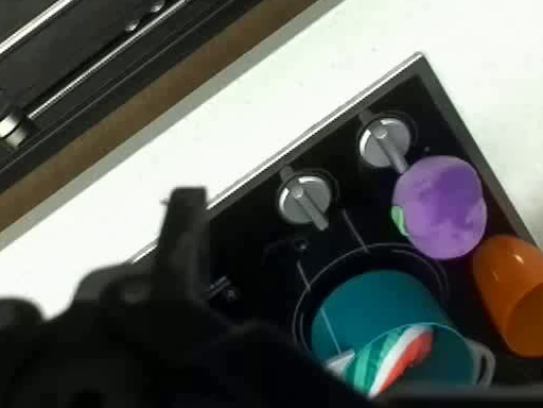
Shove the purple ball toward the orange cup: does it go right or left in this picture?
1: right
2: left
Answer: 1: right
Should I advise someone starting from the purple ball to search to the left in the image for the orange cup?
1: yes
2: no
Answer: 2: no
